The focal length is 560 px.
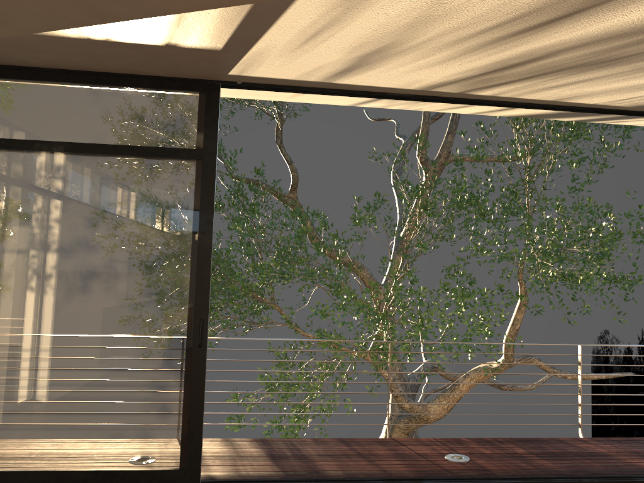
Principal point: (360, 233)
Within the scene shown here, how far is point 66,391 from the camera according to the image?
129 inches

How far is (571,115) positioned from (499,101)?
86 centimetres

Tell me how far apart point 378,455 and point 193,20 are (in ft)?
10.3

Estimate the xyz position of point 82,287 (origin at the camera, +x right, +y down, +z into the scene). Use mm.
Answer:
(-1665, 326, 3326)

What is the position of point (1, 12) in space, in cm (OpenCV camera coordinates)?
(-155, -95, 240)

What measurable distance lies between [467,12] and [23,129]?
9.14 feet

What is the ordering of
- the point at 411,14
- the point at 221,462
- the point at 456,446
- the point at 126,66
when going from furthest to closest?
the point at 456,446, the point at 221,462, the point at 126,66, the point at 411,14

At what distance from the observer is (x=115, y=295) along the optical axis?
3345 millimetres

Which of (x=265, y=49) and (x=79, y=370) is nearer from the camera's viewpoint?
(x=265, y=49)

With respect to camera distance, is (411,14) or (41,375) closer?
(411,14)

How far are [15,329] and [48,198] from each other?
796 millimetres

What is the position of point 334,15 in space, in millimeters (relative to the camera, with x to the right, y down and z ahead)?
(-97, -821, 2095)

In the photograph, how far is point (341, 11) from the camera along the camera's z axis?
2.05 metres

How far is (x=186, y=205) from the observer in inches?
135

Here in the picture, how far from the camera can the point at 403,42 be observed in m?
2.42

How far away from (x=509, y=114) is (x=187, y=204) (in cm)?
257

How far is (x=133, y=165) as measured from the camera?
3417 mm

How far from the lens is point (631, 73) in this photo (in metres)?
2.76

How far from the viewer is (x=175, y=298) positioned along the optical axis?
339cm

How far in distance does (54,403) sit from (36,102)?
1.81 meters

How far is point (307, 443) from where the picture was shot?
4.25 meters

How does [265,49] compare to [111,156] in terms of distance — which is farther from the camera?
[111,156]

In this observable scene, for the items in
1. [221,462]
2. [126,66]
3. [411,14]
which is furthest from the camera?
[221,462]
